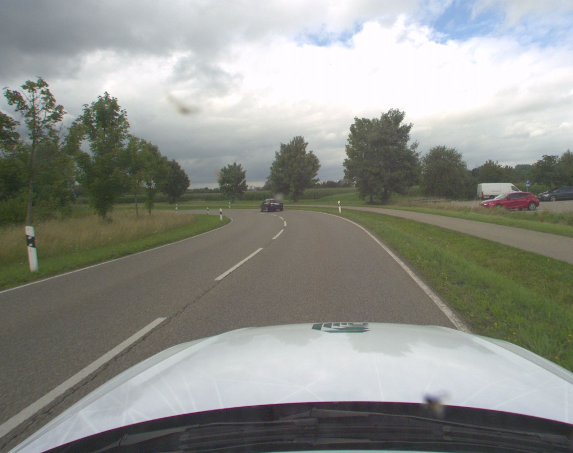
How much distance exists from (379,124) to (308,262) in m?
38.8

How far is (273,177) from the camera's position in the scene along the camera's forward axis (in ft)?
187

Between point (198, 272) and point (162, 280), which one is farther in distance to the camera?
point (198, 272)

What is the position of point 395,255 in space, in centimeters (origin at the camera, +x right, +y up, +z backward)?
(265, -68, -807)

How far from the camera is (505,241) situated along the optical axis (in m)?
10.4

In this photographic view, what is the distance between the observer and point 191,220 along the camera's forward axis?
28.0 meters

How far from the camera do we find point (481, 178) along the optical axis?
177ft

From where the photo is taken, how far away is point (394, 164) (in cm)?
3848

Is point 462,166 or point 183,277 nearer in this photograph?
point 183,277

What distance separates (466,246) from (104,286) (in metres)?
9.71

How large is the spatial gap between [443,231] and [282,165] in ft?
146

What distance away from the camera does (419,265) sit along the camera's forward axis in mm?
6797

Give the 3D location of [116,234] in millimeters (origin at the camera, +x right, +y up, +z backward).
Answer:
(-7581, -261, -17241)

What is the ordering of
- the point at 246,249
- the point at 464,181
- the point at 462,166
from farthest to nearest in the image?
the point at 464,181 → the point at 462,166 → the point at 246,249

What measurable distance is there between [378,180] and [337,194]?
24310 mm

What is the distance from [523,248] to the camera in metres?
9.22

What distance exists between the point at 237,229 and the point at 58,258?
841 cm

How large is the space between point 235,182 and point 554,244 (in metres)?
64.5

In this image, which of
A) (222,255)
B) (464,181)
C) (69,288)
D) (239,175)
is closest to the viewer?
(69,288)

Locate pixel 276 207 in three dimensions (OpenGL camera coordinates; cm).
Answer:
(-82, 213, -3832)

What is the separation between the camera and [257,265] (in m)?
7.84

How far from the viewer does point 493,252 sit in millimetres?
9220

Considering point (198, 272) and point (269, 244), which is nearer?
point (198, 272)
